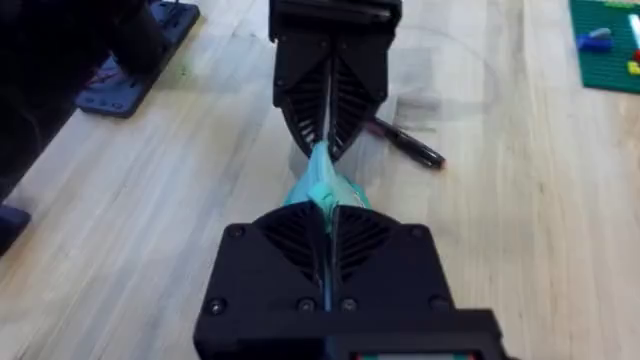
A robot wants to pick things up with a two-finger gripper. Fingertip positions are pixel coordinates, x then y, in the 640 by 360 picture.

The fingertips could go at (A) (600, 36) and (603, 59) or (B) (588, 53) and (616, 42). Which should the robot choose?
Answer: A

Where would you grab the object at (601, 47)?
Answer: [[568, 47], [621, 47]]

